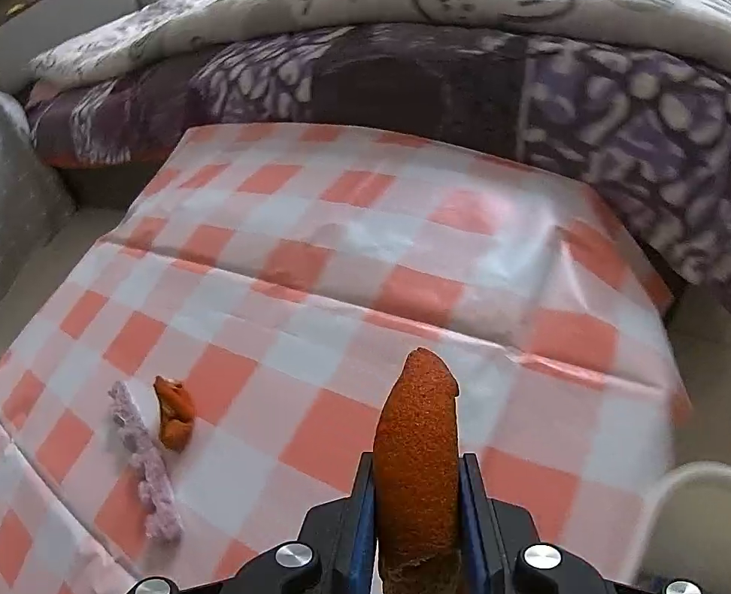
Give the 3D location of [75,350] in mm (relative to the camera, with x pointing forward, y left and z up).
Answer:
(404, 297, -43)

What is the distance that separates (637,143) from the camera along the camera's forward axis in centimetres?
37.7

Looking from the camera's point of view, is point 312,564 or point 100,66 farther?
point 100,66

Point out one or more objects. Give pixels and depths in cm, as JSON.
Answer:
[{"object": "crumpled pinkish tissue", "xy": [147, 459], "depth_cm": 28.6}]

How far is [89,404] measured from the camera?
1.149 ft

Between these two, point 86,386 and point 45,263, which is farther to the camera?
point 45,263

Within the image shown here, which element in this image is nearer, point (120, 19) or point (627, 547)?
point (627, 547)

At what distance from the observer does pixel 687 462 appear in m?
0.43

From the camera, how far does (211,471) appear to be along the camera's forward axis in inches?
11.04

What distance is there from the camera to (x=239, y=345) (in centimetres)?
34.9

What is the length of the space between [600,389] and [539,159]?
0.29 metres

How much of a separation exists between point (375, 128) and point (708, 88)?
1.225ft

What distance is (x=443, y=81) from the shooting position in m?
0.47

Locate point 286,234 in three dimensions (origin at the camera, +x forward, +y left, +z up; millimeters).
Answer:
(414, 71, 57)

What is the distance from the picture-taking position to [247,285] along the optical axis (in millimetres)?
392

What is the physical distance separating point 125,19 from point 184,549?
1.89 m

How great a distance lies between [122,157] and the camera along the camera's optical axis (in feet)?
2.95

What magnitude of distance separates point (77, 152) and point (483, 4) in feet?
3.44
